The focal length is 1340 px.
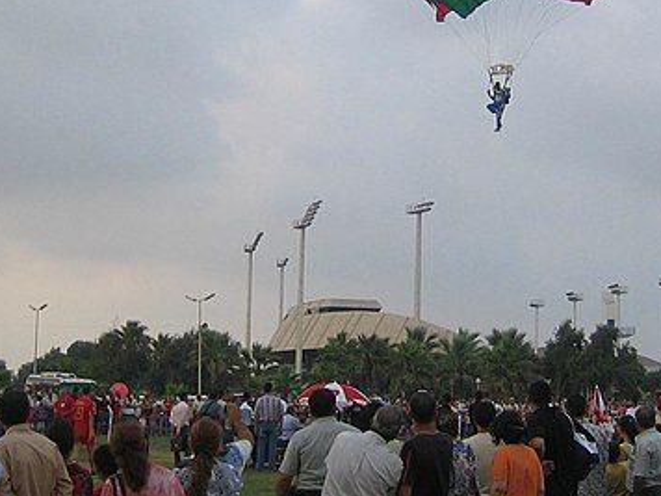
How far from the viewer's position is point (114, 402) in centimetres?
3395

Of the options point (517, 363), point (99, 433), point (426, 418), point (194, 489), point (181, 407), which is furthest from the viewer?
point (517, 363)

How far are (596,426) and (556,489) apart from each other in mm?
3306

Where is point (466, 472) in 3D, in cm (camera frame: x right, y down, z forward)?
(114, 187, 1122)

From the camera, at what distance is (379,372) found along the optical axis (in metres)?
76.0

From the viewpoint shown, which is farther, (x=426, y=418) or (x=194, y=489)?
(x=426, y=418)

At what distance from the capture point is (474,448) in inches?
462

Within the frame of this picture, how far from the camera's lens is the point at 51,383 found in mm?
61413

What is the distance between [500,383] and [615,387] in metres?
7.39

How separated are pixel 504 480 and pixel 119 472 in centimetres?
383

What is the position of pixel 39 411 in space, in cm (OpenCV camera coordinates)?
(-750, 422, 3519)

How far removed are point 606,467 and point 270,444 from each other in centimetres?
1706

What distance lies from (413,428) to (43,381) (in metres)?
53.2

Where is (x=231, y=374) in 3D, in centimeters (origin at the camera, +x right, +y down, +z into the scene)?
(-559, 713, 7652)

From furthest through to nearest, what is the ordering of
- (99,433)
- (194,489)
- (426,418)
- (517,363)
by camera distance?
(517,363) > (99,433) > (426,418) > (194,489)

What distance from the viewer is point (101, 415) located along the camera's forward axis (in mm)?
34699

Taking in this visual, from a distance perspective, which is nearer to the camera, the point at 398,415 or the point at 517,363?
the point at 398,415

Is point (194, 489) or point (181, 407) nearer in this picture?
point (194, 489)

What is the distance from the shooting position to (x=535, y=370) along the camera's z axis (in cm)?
7881

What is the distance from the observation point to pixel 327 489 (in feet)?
31.9

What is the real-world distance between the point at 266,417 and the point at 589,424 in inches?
658

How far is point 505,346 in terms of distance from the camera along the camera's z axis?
77938 mm

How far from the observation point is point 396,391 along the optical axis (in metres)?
71.7
